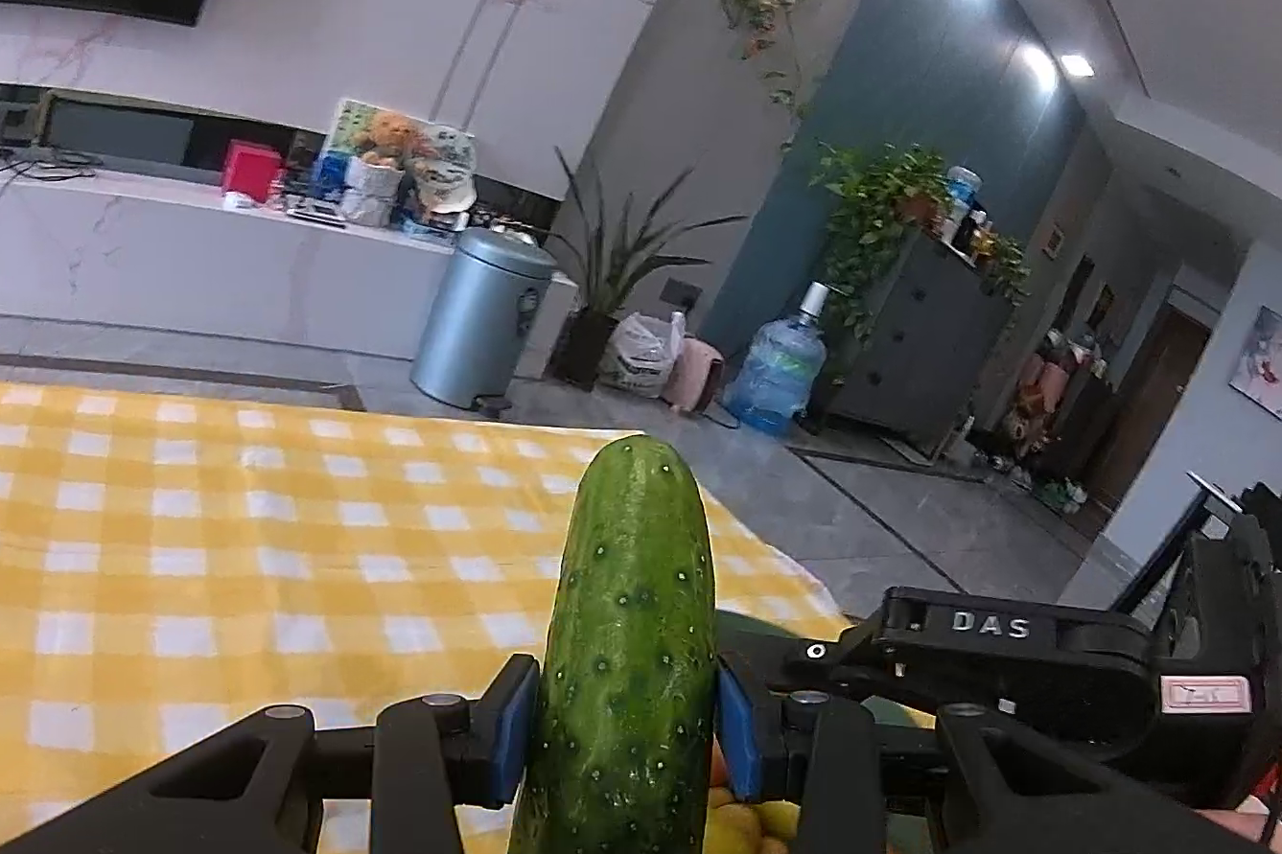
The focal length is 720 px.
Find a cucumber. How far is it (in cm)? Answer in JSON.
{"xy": [615, 790], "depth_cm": 10.9}
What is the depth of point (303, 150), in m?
1.554
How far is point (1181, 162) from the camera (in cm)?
273.9
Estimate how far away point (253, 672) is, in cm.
29.1
